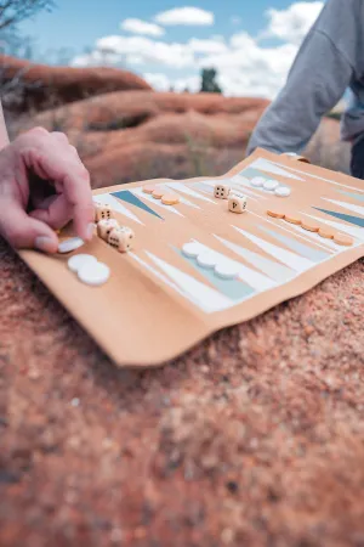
- What's the depth to the white checker at (94,274)?
- The white checker at (94,274) appears at a camera distance of 51.6 cm.
- How distant is the spot at (204,322) from the white checker at (94,274)?
- From the white checker at (94,274) to the spot at (204,322) it is 9.8 cm.
- how far away is the spot at (98,447) from the spot at (250,266)
- In the real scene, the spot at (250,266) and the spot at (98,447) are separated by 21.5 cm, point to point.
- What is the distance between the camera and the spot at (155,353)?
- The spot at (155,353) has a depth from the camera of 45.8 cm.
- Which sits closer to the camera, the spot at (250,266) or the spot at (204,322), in this frame?
- Between the spot at (250,266) and the spot at (204,322), the one more in the foreground is the spot at (204,322).
- What depth would a depth sensor at the camera report for the spot at (98,447)?
- Looking through the camera, the spot at (98,447) is about 42.9 cm away.
